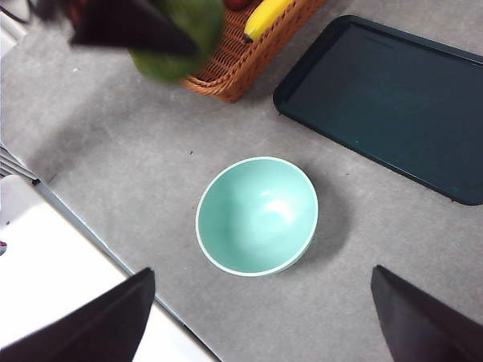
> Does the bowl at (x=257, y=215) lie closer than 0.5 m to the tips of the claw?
Yes
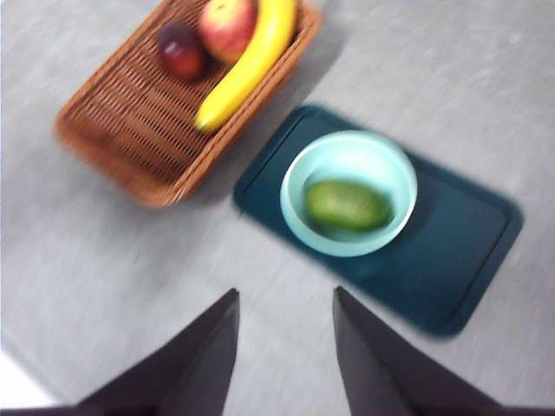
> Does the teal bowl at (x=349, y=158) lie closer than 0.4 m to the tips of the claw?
Yes
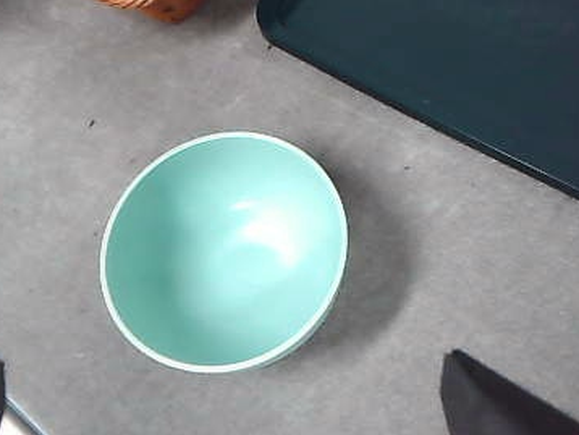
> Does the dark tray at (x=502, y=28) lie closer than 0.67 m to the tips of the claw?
Yes
